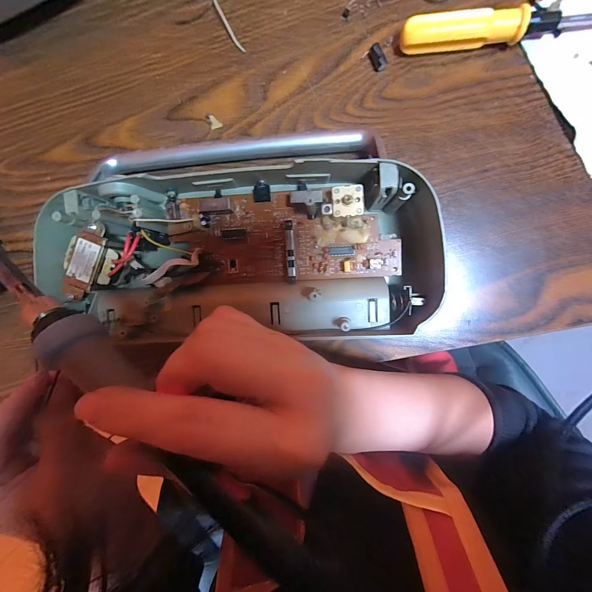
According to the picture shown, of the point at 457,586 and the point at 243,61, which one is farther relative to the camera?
the point at 243,61

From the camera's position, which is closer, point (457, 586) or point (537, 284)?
point (457, 586)

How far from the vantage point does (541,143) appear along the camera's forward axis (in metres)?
0.207

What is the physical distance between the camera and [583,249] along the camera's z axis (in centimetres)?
21.2

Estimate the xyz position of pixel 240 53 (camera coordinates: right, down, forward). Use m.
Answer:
(-0.044, -0.195, 0.219)

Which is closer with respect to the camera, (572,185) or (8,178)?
(572,185)

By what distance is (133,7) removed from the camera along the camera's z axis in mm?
220

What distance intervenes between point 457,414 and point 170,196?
0.863ft

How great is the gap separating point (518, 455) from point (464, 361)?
0.275 metres

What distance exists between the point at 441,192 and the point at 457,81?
82 millimetres

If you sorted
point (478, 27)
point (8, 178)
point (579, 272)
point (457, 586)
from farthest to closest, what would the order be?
point (8, 178) → point (579, 272) → point (478, 27) → point (457, 586)

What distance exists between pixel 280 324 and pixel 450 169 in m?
0.180

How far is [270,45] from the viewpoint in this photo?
217mm

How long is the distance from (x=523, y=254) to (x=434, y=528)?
8.03 inches

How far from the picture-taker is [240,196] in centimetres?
21.2

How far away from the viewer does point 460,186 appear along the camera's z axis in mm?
216

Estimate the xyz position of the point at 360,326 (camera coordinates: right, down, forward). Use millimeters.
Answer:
(46, 22, 194)

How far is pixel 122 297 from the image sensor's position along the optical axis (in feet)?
0.697

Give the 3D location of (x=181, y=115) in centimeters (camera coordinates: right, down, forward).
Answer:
(-9.5, -15.1, 22.7)

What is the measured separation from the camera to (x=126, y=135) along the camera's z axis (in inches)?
9.24

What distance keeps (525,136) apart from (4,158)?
1.419 feet

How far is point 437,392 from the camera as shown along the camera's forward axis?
0.200 m

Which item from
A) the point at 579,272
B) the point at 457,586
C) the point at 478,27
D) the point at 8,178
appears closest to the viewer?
the point at 457,586
